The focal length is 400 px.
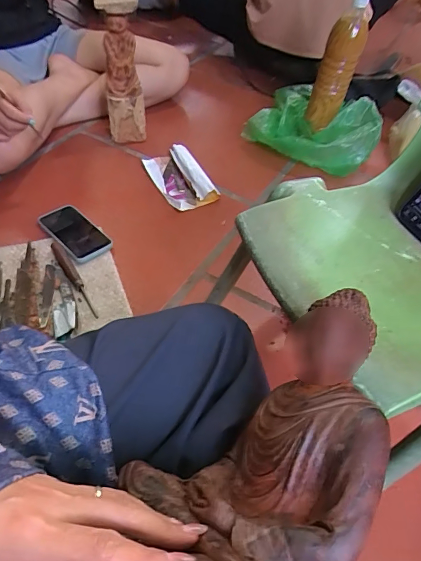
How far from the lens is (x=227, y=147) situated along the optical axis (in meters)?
1.019

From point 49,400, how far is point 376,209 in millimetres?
429

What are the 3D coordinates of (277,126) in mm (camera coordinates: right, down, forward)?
(165, -382, 1007)

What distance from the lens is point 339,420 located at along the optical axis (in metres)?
0.274

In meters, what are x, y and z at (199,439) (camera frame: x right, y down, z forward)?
(-0.010, 0.142, 0.355)

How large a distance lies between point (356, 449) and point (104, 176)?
80.2 cm

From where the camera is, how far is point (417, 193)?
48.7 centimetres

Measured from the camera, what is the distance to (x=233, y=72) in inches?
51.82

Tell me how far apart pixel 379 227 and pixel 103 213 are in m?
0.546

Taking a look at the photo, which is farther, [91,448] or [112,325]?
[112,325]

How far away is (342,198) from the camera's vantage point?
0.502m

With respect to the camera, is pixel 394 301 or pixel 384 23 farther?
pixel 384 23

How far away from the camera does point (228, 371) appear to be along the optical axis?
0.391 m

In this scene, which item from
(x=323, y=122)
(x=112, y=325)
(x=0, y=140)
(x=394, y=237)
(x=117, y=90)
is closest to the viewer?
(x=112, y=325)

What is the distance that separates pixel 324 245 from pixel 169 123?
0.753 meters

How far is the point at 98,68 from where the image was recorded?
1.050 meters

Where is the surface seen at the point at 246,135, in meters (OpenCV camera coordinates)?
(0.086, -0.354, 0.988)

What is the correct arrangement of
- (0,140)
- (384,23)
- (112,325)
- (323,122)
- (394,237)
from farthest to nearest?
(384,23), (323,122), (0,140), (394,237), (112,325)

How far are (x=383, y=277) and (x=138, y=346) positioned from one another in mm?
266

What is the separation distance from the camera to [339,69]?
2.942 feet

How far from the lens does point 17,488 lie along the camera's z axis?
22.0cm

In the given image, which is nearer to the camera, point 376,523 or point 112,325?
point 112,325

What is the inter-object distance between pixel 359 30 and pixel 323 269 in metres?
0.694
